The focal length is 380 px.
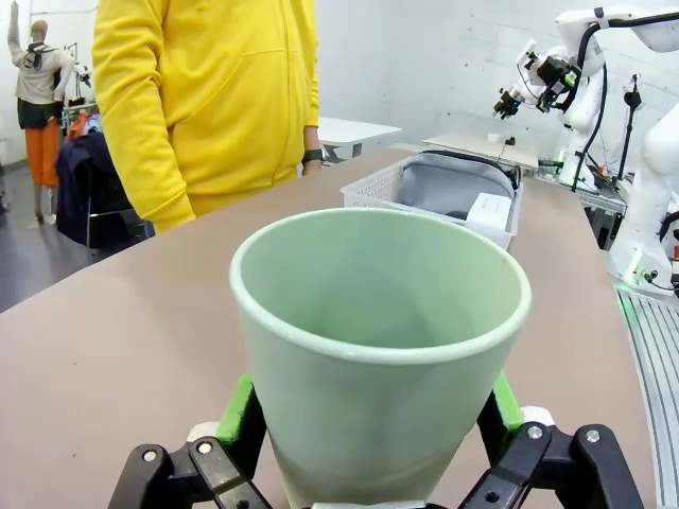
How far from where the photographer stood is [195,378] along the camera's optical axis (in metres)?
0.272

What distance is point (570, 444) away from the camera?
0.085m

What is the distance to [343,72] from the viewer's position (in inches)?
110.96

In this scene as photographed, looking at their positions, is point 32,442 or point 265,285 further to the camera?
point 32,442

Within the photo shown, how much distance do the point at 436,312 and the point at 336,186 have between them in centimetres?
62.2

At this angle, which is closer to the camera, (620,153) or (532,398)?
(532,398)

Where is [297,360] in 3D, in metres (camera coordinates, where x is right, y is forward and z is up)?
(-0.009, 0.076, -0.020)

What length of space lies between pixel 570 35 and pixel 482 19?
263.0 centimetres

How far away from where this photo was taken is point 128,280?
1.256ft

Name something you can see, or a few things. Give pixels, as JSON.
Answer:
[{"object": "pale green cup", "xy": [381, 339]}]

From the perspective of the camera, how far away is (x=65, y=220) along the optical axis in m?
2.044

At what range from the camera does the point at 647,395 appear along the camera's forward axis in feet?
1.424

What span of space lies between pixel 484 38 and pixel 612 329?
3334mm

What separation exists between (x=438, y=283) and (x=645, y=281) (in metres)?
0.885

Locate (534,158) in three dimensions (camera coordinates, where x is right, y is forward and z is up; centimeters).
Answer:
(105.9, 186.6, 55.7)

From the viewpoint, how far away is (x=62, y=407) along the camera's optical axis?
0.721 ft

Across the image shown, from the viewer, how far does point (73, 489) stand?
166 mm

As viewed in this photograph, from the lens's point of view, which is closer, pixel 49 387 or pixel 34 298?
pixel 49 387
